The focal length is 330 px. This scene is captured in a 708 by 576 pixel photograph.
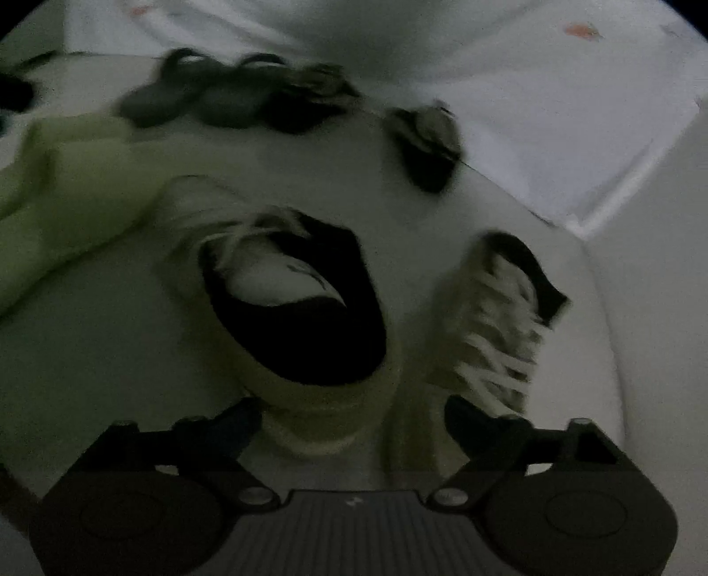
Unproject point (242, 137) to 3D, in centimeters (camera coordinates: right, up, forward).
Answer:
(-14.6, 23.3, 36.1)

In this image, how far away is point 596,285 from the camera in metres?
0.495

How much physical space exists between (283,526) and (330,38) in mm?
676

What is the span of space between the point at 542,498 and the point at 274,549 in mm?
50

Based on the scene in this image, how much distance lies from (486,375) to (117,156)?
1.059 feet

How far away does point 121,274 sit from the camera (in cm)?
21.7

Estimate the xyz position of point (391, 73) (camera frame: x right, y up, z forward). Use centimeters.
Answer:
(6.6, 45.1, 48.5)

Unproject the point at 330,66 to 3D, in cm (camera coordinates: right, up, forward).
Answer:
(-3.6, 36.1, 37.1)

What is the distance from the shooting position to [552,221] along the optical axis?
0.547 m

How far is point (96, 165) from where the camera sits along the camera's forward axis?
0.180m

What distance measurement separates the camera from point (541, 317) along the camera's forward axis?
213 millimetres

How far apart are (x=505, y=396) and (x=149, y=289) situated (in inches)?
10.42

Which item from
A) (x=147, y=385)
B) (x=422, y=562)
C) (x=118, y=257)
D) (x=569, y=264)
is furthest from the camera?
(x=569, y=264)

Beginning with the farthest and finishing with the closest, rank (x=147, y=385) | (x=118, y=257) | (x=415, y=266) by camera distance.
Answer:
(x=415, y=266), (x=118, y=257), (x=147, y=385)

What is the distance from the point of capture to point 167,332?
210mm

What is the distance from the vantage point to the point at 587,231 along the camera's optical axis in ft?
1.864

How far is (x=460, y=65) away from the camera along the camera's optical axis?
1.428 feet

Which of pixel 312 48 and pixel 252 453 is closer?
pixel 252 453

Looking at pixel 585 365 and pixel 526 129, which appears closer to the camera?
pixel 585 365

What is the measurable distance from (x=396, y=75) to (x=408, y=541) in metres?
0.658

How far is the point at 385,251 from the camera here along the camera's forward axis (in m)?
0.327

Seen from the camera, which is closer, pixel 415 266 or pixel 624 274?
pixel 415 266

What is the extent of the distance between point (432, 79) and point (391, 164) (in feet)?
0.782
